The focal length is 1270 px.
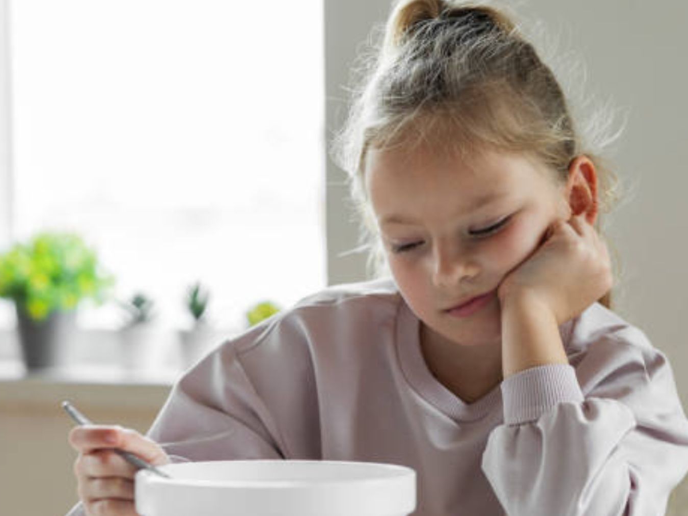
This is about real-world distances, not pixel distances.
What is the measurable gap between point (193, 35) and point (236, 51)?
0.31 ft

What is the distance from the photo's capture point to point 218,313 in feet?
7.82

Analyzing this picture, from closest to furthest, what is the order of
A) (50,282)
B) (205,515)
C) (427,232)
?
(205,515), (427,232), (50,282)

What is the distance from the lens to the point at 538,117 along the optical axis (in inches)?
47.9

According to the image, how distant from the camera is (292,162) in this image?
2361 mm

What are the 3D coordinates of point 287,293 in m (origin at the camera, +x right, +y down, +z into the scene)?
(-0.11, 0.07, 2.38)

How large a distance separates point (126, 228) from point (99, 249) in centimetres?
7

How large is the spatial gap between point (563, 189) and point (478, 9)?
207mm

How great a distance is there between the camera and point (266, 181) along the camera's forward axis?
93.7 inches

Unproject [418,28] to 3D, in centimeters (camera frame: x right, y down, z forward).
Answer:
(7, -23, 126)

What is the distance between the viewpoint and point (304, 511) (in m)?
0.73

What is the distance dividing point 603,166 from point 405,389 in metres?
0.37

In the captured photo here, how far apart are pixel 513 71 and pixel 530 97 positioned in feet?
0.10

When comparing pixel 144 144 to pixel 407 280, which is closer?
pixel 407 280

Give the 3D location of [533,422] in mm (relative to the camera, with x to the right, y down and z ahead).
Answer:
(156, 135, 1041)

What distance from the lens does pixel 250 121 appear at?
2381mm

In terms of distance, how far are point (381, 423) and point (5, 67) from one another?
156 cm

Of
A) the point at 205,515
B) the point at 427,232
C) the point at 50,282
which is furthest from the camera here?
the point at 50,282

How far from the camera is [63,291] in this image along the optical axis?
7.50 ft

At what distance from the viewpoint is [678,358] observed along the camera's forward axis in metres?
1.77

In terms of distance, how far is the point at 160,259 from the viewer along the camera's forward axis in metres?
2.47

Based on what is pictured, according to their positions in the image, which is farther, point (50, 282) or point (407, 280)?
point (50, 282)

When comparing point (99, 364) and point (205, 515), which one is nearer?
point (205, 515)
